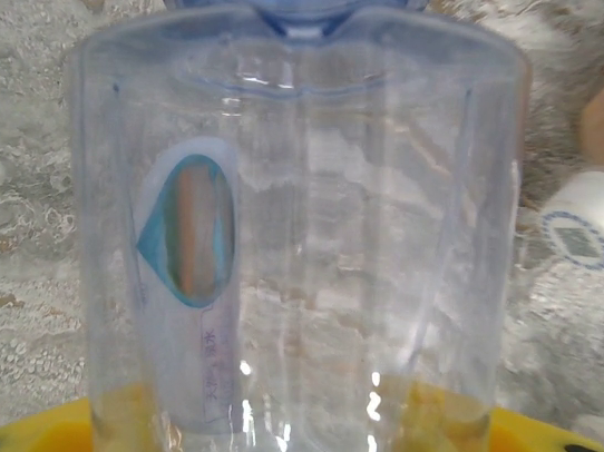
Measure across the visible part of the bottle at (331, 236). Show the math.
Real size ≈ 16.1 cm
Opposite edges: (80, 236), (512, 236)
Size in the image = 512 − 80 = 432 px
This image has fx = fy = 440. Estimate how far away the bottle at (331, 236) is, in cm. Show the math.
Distance from the camera = focal length × real size / size in the image = 440 × 16.1 / 432 = 16.4 cm
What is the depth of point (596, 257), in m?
0.135
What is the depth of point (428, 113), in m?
0.161
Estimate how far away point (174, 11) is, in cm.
15.6
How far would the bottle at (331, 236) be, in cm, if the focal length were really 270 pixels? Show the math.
Distance from the camera = focal length × real size / size in the image = 270 × 16.1 / 432 = 10.1 cm
